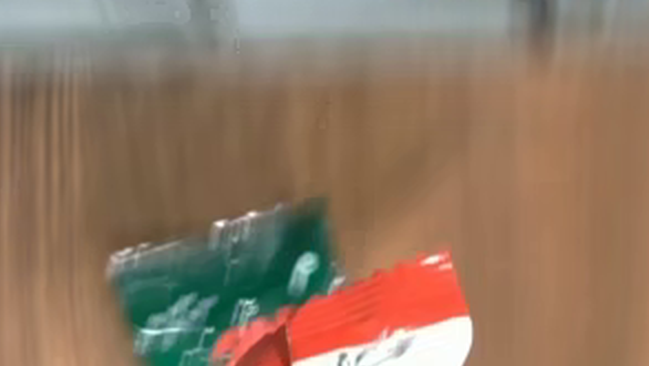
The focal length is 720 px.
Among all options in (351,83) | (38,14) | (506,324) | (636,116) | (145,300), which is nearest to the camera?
(38,14)

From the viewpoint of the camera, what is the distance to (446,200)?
515 millimetres

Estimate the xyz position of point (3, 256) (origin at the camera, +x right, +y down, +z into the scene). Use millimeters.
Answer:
(-168, 39, 391)

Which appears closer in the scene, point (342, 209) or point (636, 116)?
point (342, 209)

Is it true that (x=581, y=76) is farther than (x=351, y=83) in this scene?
Yes

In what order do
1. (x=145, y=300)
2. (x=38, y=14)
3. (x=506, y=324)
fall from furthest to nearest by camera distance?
(x=506, y=324), (x=145, y=300), (x=38, y=14)

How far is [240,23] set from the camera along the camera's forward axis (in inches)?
17.33

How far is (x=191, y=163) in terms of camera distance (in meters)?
0.432

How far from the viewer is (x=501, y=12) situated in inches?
20.65

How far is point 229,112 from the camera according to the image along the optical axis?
440mm

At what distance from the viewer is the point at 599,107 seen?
576mm

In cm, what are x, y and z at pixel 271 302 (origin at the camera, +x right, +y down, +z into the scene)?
(-3.2, 7.4, 44.5)

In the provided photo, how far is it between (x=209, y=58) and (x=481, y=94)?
20.1 cm

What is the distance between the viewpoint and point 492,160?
1.742 ft

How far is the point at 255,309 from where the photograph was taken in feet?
1.446

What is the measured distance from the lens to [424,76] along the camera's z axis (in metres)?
0.500

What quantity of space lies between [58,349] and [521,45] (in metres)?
0.376

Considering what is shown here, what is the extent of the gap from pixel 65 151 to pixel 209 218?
3.44 inches

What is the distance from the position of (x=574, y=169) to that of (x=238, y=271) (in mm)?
292

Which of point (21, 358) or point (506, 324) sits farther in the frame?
point (506, 324)

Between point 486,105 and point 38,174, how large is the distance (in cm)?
30.3

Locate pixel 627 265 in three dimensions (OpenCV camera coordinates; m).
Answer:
(0.266, 0.071, 0.606)

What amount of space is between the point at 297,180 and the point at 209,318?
10.2cm
